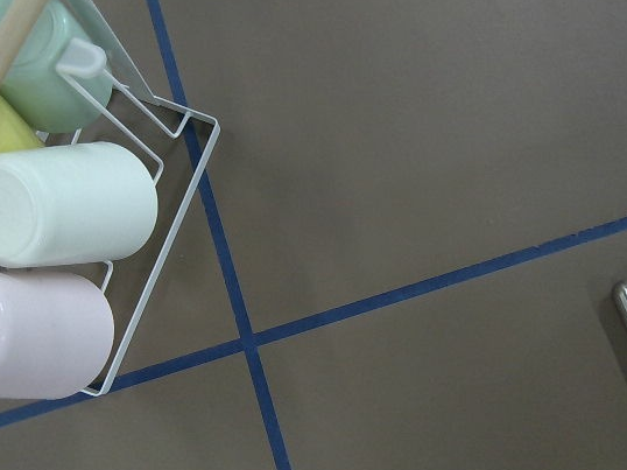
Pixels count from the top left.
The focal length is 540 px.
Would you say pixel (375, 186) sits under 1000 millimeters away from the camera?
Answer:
yes
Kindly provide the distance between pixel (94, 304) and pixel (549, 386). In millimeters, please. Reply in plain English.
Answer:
322 millimeters
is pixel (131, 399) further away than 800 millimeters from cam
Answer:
no
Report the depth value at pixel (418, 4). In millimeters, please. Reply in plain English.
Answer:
The camera is 464 millimeters from pixel (418, 4).
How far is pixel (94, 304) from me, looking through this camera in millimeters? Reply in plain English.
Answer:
Its depth is about 316 millimeters.
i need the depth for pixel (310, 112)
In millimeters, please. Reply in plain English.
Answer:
Looks like 446 millimeters.
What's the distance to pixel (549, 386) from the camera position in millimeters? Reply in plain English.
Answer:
401 millimeters or so.
